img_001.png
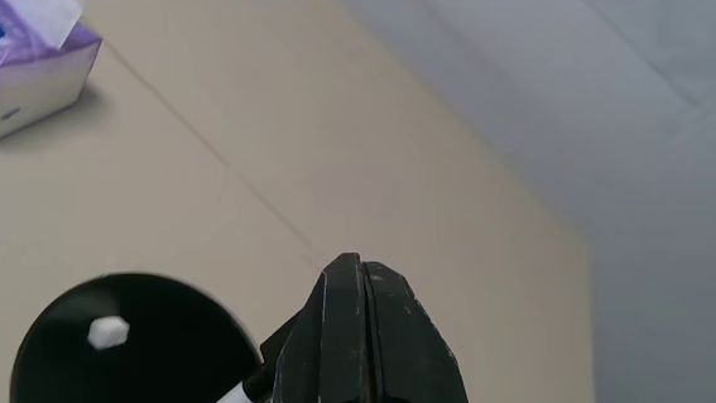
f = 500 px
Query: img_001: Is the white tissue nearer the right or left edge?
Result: Left.
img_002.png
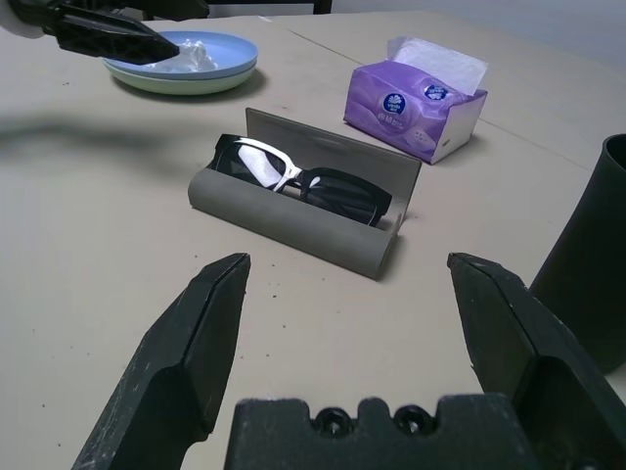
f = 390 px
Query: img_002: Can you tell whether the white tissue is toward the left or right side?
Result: Right.
